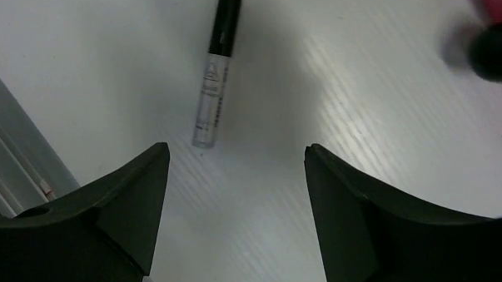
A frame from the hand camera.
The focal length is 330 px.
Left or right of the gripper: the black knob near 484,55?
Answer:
right
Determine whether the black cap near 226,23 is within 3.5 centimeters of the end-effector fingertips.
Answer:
no
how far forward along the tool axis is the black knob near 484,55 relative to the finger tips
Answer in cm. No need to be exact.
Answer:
~4 centimeters
